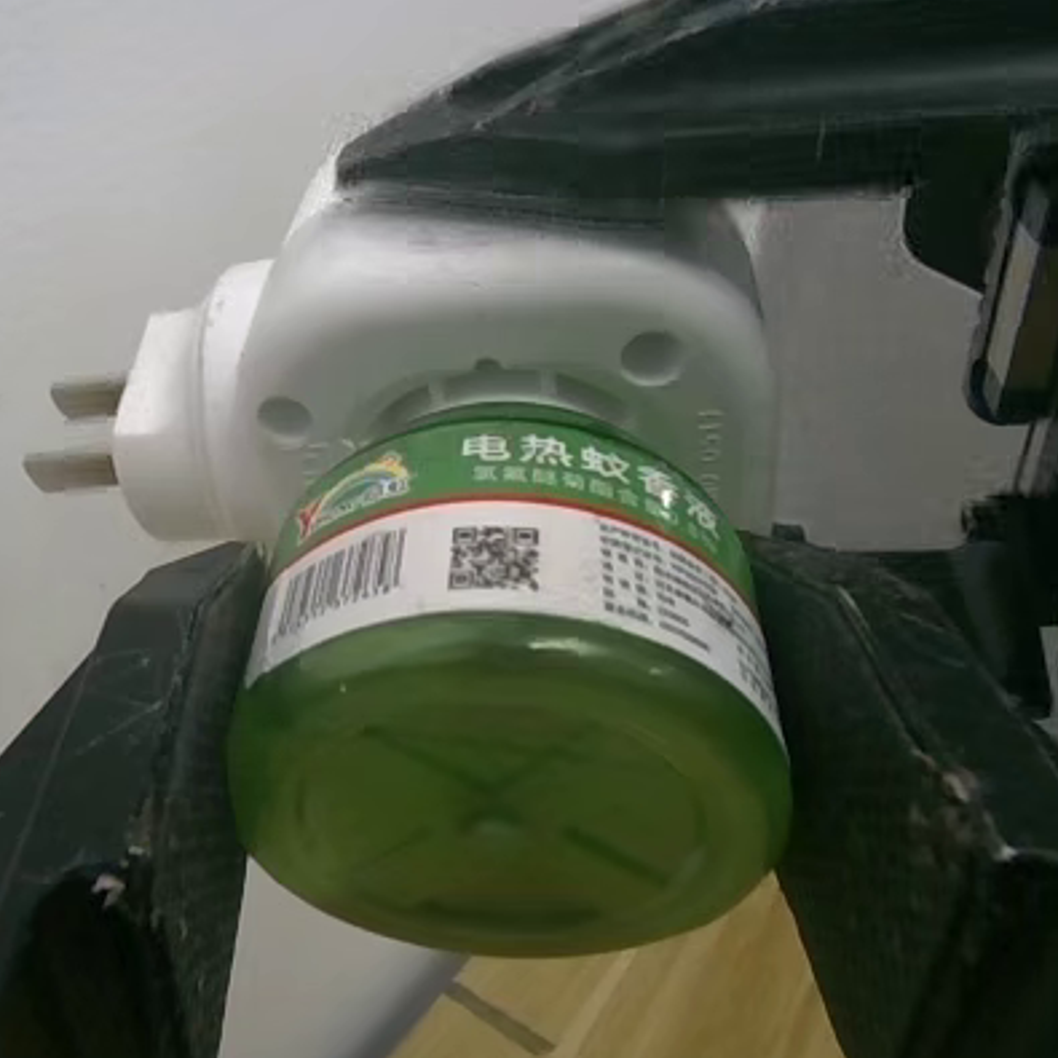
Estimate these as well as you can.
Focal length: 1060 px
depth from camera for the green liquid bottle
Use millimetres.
About 68 mm from the camera.
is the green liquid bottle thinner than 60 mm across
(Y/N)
Y
